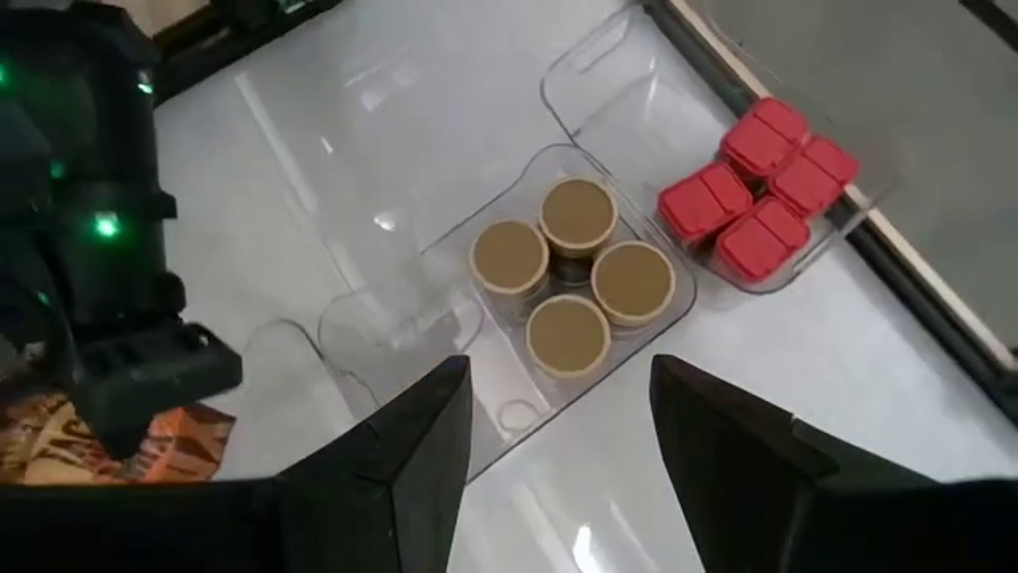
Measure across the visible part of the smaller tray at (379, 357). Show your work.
Actual span ≈ 20.2 cm
Opposite edges: (444, 235), (569, 403)
Span in pixels = √((569 - 444)² + (403 - 235)²) = 209 px
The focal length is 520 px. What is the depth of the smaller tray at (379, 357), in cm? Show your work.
Distance from the camera = focal length × actual span / span in pixels = 520 × 20.2 / 209 = 50.3 cm
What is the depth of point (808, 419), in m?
0.438
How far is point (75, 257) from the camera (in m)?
0.219
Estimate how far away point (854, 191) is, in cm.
46.1
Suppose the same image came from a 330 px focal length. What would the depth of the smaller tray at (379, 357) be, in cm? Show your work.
Distance from the camera = focal length × actual span / span in pixels = 330 × 20.2 / 209 = 31.9 cm
